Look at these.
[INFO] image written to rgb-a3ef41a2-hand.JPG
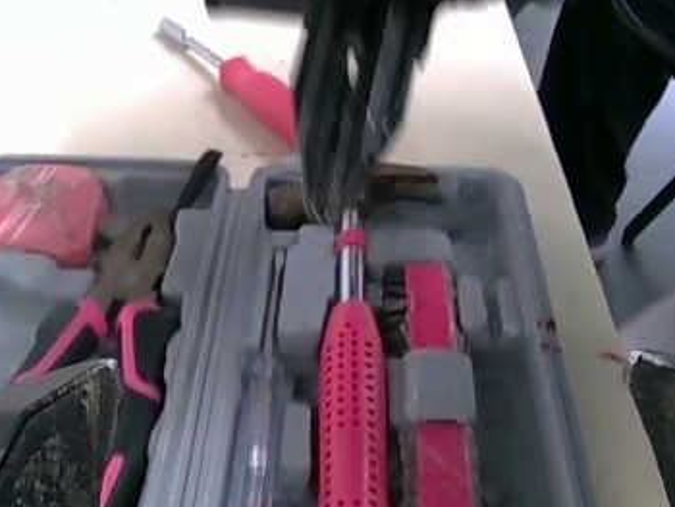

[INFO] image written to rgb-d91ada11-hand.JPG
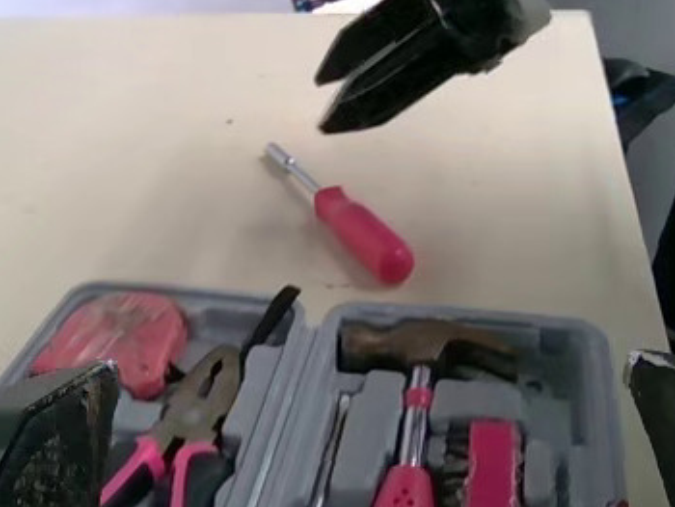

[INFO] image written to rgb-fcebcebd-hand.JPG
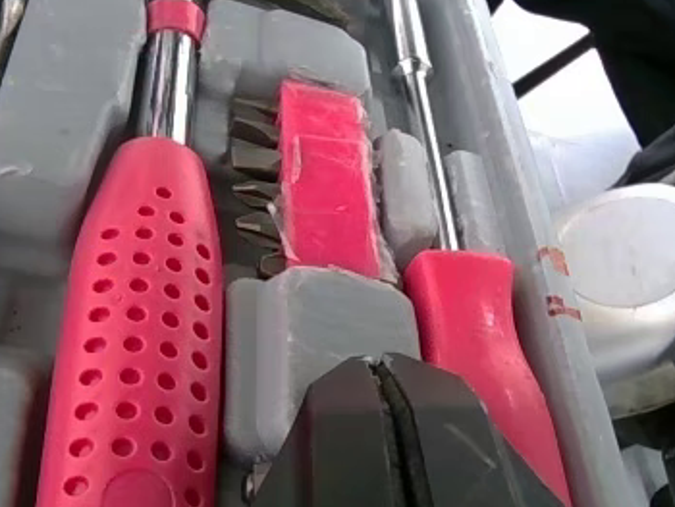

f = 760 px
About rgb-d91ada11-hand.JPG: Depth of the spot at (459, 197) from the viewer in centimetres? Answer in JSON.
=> {"estimate_cm": 44.2}
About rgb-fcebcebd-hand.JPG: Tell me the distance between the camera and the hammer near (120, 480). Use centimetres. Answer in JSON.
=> {"estimate_cm": 8.2}
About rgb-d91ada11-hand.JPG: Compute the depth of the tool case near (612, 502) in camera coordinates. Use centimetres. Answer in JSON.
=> {"estimate_cm": 24.8}
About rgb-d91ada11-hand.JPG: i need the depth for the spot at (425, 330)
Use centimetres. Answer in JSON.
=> {"estimate_cm": 31.3}
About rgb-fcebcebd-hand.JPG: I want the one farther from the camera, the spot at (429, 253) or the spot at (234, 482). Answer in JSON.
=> {"estimate": "spot at (429, 253)"}
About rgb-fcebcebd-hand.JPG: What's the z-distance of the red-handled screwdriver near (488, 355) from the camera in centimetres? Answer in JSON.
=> {"estimate_cm": 11.4}
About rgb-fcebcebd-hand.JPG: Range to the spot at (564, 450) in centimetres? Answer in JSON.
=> {"estimate_cm": 11.3}
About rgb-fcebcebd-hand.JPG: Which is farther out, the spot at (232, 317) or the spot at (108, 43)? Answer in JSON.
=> {"estimate": "spot at (108, 43)"}
